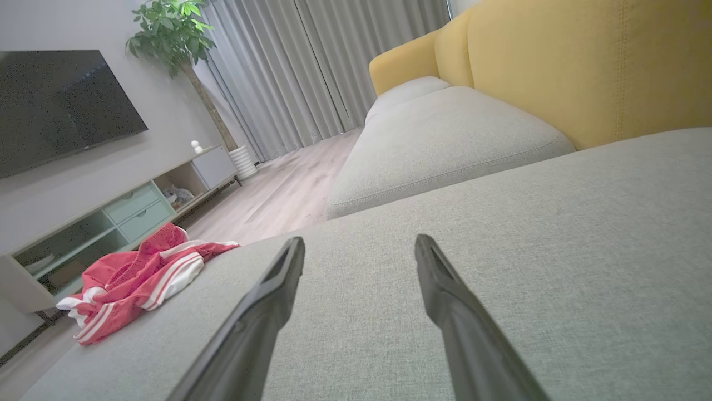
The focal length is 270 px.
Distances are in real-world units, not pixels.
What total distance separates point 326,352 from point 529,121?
0.657 meters

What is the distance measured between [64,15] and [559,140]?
348.8 centimetres

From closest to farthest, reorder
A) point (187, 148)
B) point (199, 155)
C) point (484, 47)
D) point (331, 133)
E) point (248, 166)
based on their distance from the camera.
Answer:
point (484, 47) < point (199, 155) < point (187, 148) < point (248, 166) < point (331, 133)

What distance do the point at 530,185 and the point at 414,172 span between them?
28.7 cm

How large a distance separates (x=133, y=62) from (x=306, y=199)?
2368mm

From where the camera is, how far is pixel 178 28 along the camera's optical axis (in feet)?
8.651

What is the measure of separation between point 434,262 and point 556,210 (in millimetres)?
252

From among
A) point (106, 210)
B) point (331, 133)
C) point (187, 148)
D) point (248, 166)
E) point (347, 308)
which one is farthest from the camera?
point (331, 133)

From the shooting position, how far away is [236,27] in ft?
10.726

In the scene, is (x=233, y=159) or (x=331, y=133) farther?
(x=331, y=133)

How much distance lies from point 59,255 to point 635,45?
272.0 centimetres

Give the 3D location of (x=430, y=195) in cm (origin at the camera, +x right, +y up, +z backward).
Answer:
(11.5, 4.2, -42.2)

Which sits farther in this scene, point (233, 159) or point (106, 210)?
point (233, 159)

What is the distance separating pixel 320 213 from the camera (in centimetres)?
155.4

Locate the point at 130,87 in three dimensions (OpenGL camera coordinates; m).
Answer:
(-2.095, 1.253, -2.464)

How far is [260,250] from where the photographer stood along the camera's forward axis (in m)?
0.470

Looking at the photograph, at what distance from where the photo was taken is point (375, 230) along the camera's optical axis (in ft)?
1.204

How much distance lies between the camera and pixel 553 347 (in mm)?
167

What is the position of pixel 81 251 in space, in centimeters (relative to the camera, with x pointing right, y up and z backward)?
(-187.8, -19.6, -180.5)

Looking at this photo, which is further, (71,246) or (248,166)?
(248,166)

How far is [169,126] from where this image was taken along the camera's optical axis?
2.783 meters

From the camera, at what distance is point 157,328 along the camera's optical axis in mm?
363

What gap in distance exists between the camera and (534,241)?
0.244m
